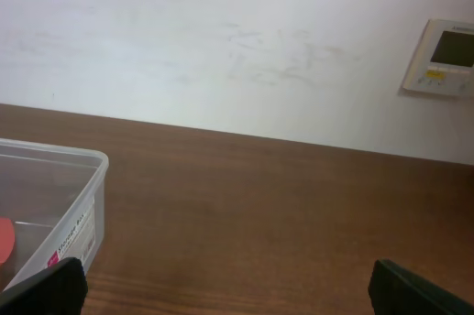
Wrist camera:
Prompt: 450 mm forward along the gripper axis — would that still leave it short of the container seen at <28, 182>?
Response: no

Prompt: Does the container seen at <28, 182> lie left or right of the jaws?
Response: Left, I think.

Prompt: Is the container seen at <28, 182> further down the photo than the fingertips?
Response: No.

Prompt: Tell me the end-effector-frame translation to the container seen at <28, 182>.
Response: The gripper should go 203 mm to the left, 73 mm down and 195 mm forward.

